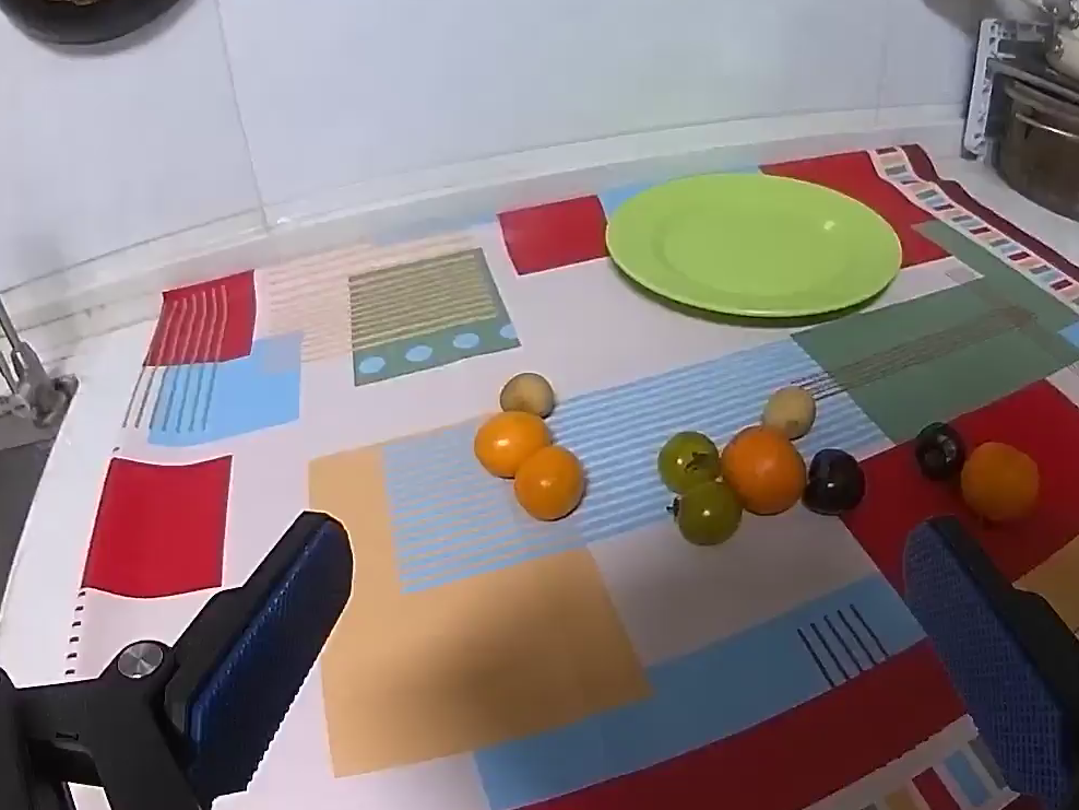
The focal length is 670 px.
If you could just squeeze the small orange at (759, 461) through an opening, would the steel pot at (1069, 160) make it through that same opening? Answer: no
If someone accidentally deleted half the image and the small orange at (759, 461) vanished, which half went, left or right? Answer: right
